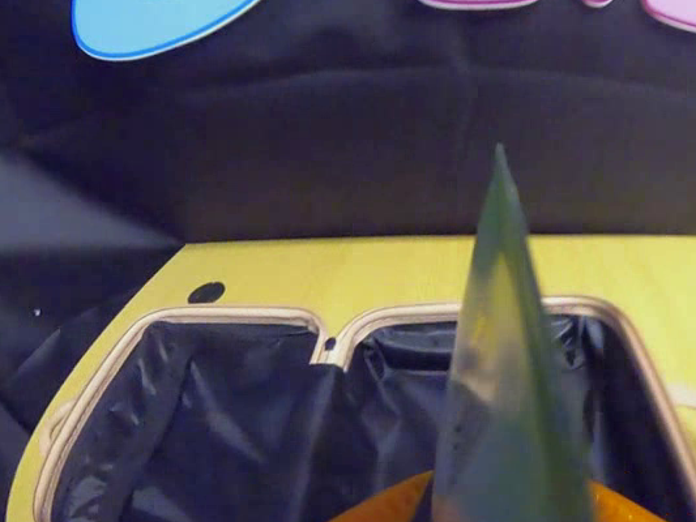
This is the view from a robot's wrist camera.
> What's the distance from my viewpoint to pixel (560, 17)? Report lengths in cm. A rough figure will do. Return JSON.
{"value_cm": 29}
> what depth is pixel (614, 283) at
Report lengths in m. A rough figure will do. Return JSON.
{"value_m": 0.40}
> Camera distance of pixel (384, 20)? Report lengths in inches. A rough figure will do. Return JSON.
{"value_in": 13}
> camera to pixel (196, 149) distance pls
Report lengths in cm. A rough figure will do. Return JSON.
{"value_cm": 50}
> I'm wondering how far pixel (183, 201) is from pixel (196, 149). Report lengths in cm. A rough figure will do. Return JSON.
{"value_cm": 12}
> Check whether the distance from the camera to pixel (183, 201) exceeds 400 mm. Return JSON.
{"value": true}
